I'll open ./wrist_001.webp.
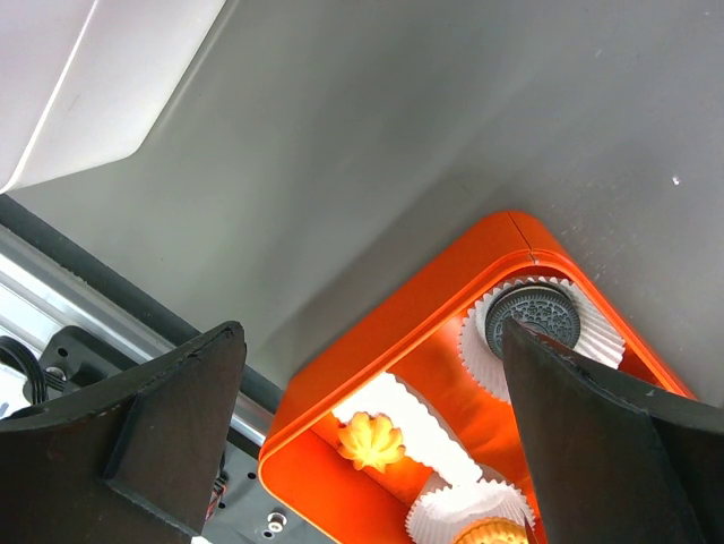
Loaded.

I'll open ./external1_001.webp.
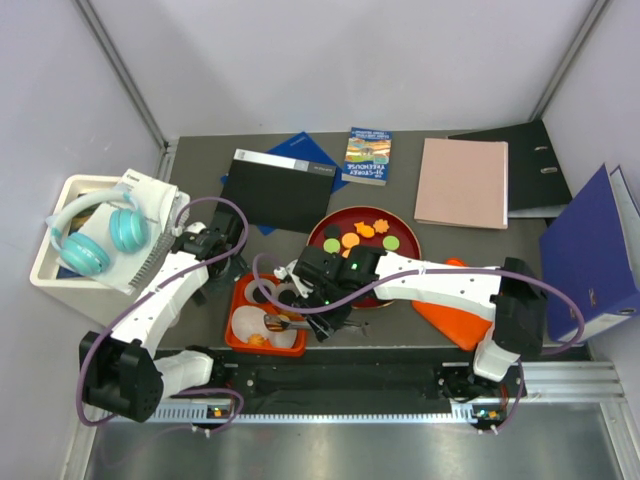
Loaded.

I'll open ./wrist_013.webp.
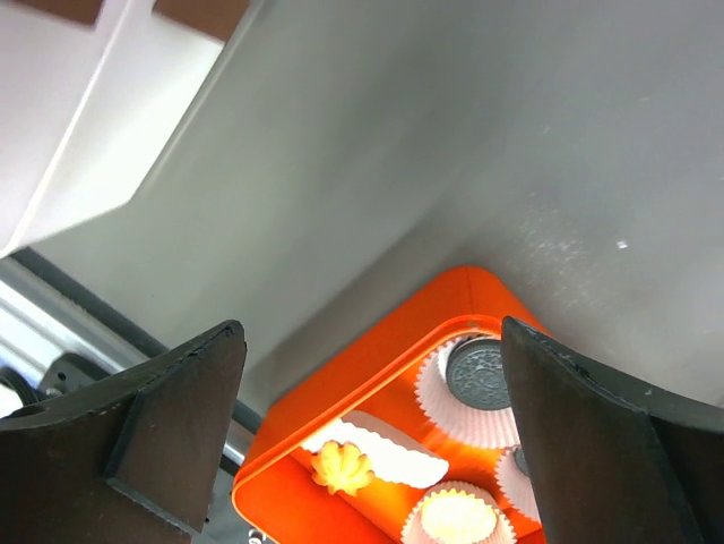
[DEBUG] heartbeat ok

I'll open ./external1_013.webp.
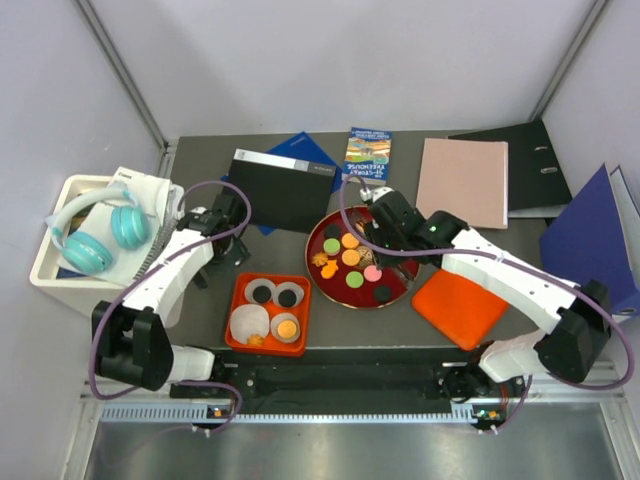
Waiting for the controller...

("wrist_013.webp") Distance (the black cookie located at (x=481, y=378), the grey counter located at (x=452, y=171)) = 109 mm
